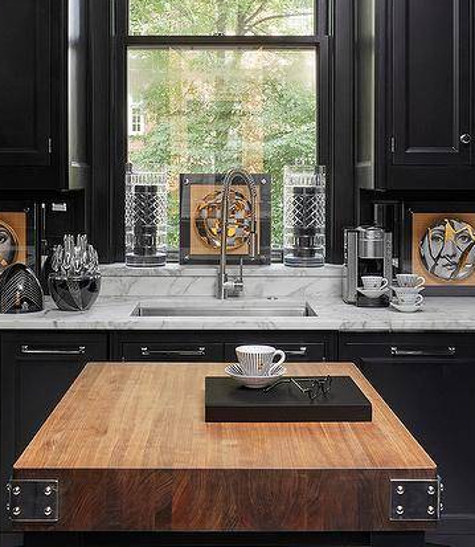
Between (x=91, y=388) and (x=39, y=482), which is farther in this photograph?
(x=91, y=388)

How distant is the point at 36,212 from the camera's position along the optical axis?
3802 millimetres

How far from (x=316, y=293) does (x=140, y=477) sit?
2381 millimetres

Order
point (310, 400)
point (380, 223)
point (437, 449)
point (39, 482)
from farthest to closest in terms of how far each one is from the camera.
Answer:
point (380, 223)
point (437, 449)
point (310, 400)
point (39, 482)

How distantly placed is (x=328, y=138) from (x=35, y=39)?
1445 mm

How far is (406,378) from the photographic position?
328 centimetres

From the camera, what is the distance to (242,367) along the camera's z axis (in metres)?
2.12

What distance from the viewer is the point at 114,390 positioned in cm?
223

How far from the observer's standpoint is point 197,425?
73.9 inches

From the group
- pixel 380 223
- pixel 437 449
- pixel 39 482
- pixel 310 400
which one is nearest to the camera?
pixel 39 482

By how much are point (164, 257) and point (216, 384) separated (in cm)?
185

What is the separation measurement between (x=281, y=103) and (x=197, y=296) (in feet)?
3.30

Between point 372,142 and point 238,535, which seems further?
point 372,142

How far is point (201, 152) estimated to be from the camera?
3.97m

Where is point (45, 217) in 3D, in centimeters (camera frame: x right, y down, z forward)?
(-89, -26, 382)

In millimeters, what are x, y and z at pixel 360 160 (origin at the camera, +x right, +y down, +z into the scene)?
(569, -521, 3827)

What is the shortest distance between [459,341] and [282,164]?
4.07ft

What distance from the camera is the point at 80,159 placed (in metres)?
3.66

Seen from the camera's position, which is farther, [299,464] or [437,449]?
[437,449]

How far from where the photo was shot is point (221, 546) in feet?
5.34

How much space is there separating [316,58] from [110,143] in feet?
3.52

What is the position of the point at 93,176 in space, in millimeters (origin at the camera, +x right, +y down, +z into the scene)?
(-689, -462, 3927)

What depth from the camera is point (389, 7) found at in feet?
11.1
